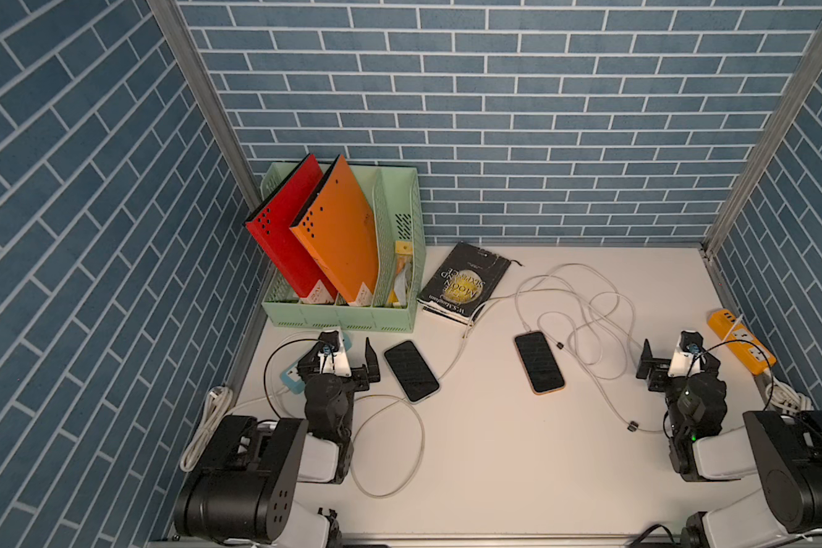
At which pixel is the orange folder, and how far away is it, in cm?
(343, 212), 98.4 cm
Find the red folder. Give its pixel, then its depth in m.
(268, 226), 0.876 m
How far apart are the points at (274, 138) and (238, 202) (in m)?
0.185
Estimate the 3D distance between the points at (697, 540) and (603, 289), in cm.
60.5
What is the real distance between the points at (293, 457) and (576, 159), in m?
0.860
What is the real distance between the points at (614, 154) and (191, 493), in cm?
99.1
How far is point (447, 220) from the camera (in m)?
1.213
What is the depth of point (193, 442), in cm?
88.8
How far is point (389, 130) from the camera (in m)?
1.006
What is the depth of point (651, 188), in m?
1.129
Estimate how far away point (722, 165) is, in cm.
108.1
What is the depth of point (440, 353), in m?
1.015
